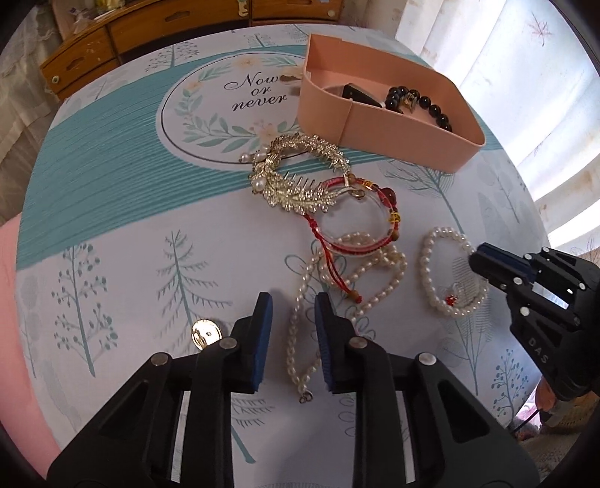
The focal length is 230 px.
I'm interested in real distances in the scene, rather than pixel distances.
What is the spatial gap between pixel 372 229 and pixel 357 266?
29 mm

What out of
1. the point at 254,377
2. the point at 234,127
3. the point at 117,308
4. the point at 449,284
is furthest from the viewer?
the point at 234,127

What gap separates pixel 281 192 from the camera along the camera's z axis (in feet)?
0.45

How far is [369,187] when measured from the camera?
0.15 m

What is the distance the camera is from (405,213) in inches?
6.23

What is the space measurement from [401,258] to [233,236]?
0.11 meters

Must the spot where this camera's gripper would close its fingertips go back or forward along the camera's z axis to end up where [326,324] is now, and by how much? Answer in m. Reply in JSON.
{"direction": "back", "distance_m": 0.040}

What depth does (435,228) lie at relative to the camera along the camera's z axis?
15.6 centimetres

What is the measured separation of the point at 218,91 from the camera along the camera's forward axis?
19.3 centimetres

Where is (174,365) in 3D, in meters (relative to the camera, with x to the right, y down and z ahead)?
(-0.044, 0.048, 0.067)

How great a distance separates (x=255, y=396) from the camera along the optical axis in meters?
0.11

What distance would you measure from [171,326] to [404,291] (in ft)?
0.49

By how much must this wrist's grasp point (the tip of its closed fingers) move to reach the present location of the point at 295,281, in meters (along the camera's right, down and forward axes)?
(0.001, -0.008, 0.005)

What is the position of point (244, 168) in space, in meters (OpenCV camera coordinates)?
(-0.036, -0.049, 0.160)

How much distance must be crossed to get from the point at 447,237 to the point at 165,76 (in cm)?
35.0

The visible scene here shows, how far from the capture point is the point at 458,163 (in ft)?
0.54

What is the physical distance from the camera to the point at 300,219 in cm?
14.9

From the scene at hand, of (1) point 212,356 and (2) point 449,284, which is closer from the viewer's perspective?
(1) point 212,356

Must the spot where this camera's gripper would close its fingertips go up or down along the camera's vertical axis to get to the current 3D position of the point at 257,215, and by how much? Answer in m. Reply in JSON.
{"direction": "up", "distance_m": 0.048}

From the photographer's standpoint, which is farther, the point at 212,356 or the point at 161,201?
the point at 161,201

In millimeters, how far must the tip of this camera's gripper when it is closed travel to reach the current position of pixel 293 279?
10

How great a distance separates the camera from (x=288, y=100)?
0.19m

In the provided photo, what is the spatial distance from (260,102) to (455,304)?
23.7 cm

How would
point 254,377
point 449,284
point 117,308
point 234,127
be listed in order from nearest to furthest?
1. point 254,377
2. point 117,308
3. point 449,284
4. point 234,127

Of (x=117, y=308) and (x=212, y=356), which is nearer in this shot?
(x=212, y=356)

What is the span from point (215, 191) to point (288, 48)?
24.5cm

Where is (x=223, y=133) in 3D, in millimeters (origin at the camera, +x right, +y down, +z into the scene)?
(-58, -84, 171)
